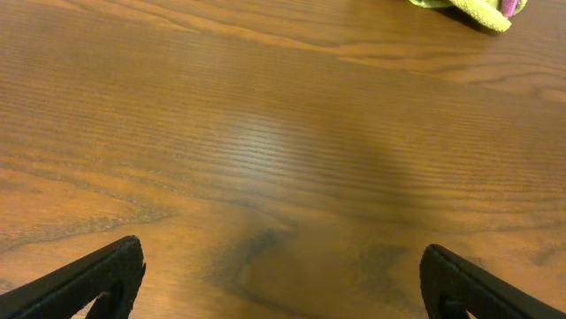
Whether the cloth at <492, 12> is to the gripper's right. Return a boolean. True
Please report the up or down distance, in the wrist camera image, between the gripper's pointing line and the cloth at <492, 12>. Just 8.7cm up.
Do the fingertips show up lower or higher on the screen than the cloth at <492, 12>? The fingertips are lower in the shot.
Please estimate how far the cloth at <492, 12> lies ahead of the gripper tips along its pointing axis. About 28.7cm along the axis.
